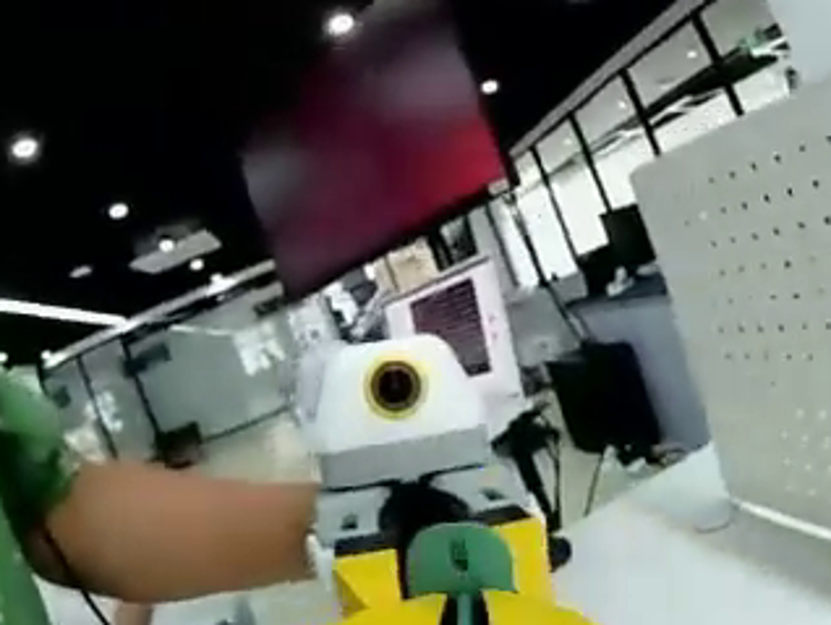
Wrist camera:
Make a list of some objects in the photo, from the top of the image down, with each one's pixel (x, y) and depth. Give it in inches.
1. computer monitor: [625, 231], 111.5 in
2. computer monitor: [599, 265], 116.2 in

